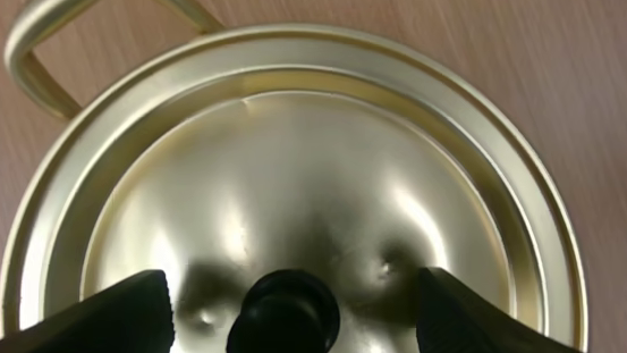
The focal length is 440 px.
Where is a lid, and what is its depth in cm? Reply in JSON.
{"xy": [322, 151], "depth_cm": 14.1}
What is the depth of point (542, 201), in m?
0.124
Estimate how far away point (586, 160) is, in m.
0.195
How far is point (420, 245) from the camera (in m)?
0.140
